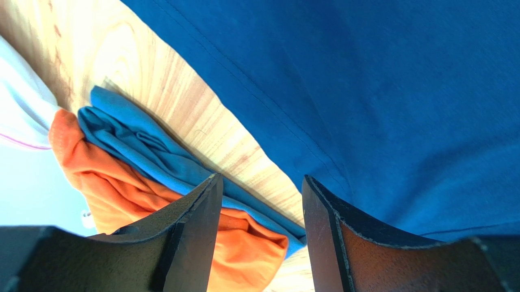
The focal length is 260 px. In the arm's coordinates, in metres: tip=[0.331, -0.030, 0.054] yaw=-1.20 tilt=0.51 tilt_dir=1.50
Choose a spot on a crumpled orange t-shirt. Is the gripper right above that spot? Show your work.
Crumpled orange t-shirt: pixel (122, 201)
Spot straight below the gripper: (292, 140)
Gap right in the image: about -0.122 m
Gap up in the image: about -0.063 m
Image right, in the arm's axes = (cos(yaw), sin(yaw)) = (cos(-1.20), sin(-1.20)) = (0.362, -0.932)
Image up, in the arm's axes = (-sin(yaw), cos(yaw)) = (0.932, 0.362)
Move = gap right * image right + gap up * image up = -0.122 * (0.362, -0.932) + (-0.063) * (0.932, 0.362) = (-0.103, 0.091) m
Goal = tip + move = (0.331, -0.030) + (-0.103, 0.091) = (0.228, 0.061) m
Length of the move = sqrt((-0.103)^2 + 0.091^2) = 0.137 m
Lined up (within 0.02 m)? 0.137 >= 0.02, so no
